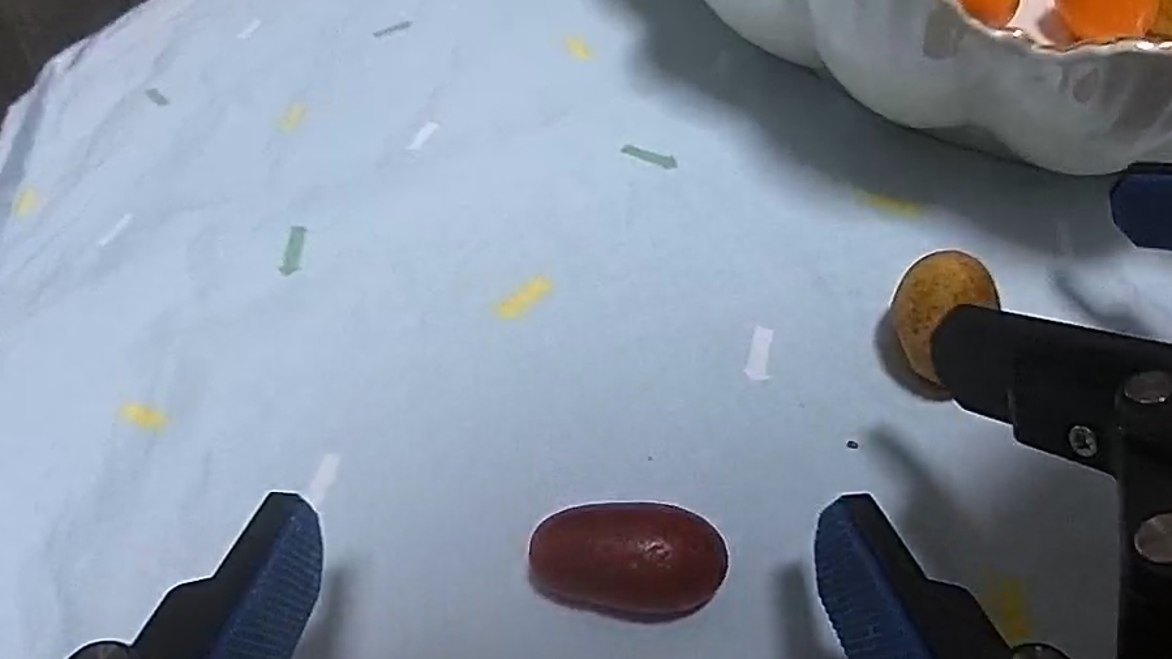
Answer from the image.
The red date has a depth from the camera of 127mm.
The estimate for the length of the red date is 33mm.
